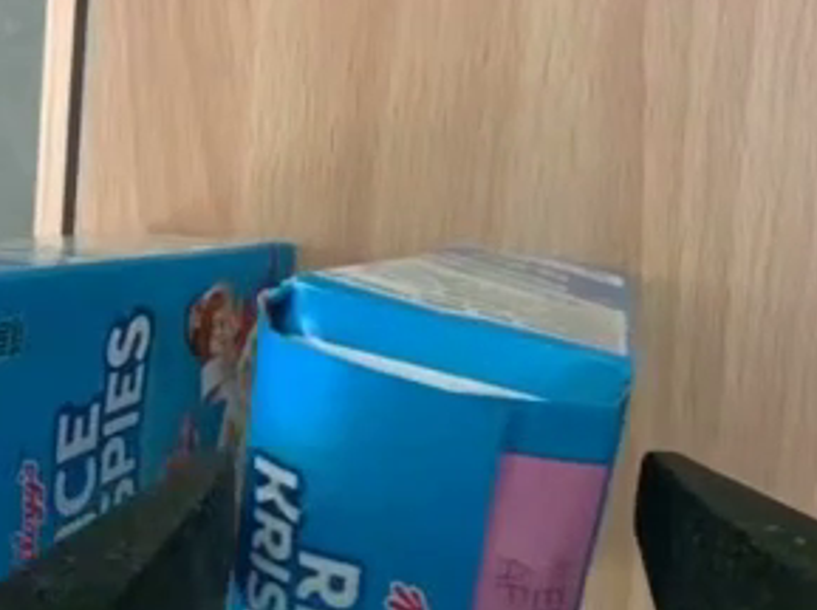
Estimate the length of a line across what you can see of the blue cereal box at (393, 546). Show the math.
True size ≈ 3.5 cm
Endpoints: (241, 528), (586, 569)
Apparent size = √((586 - 241)² + (569 - 528)²) = 347 px
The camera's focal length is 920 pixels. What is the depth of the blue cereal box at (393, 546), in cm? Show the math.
Depth = focal length × true size / apparent size = 920 × 3.5 / 347 = 9.3 cm
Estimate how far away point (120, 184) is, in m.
0.234
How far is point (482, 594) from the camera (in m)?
0.090
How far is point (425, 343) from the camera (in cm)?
9.2
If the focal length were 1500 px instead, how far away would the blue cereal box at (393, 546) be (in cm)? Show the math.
Depth = focal length × true size / apparent size = 1500 × 3.5 / 347 = 15.1 cm
